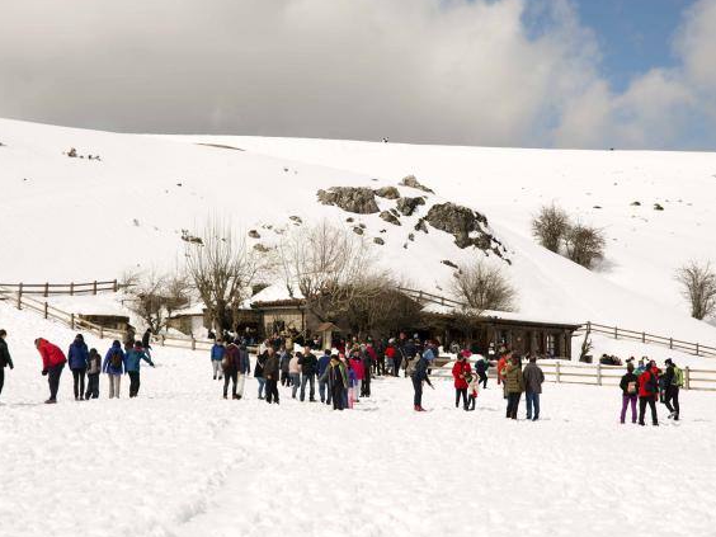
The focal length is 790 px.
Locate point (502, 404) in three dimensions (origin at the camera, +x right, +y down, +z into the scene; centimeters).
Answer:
(433, 408, 2402)

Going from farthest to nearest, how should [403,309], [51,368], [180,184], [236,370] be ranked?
1. [180,184]
2. [403,309]
3. [236,370]
4. [51,368]

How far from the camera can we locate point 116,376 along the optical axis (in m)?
20.0

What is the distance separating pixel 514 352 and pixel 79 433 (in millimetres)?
10703

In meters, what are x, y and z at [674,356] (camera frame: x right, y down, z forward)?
(21.18, 5.85, 53.61)

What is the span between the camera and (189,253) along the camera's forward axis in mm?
54753

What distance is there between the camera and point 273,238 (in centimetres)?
6060

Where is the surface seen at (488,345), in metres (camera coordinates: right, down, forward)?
(7.70, 4.58, 47.19)

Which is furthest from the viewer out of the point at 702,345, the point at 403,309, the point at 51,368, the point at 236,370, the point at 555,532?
the point at 702,345

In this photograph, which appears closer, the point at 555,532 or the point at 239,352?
the point at 555,532

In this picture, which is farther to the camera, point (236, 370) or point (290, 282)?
point (290, 282)

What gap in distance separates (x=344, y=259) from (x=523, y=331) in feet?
39.5

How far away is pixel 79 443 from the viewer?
1247cm

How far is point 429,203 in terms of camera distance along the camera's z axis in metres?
71.9

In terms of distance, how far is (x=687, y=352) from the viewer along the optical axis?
55464 mm

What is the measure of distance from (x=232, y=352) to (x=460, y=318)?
88.4ft

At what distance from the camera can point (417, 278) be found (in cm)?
5903

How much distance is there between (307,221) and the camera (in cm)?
6376

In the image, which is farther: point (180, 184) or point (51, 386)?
point (180, 184)

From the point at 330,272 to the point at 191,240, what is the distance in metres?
16.2

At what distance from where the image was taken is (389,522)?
8.59 m

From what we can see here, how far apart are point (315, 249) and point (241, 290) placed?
5.65 meters

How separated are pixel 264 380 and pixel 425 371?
172 inches
